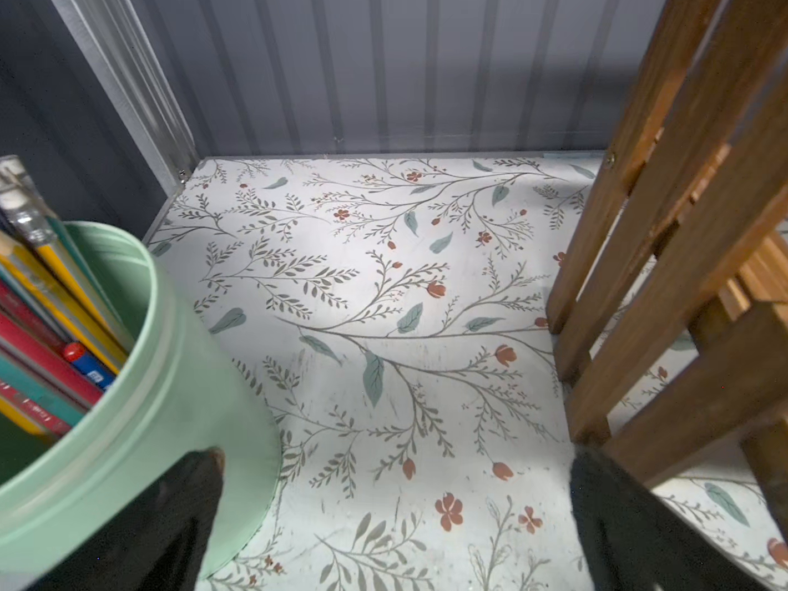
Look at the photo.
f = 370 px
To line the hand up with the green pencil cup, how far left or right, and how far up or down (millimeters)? left 92 millimetres, down 12 millimetres
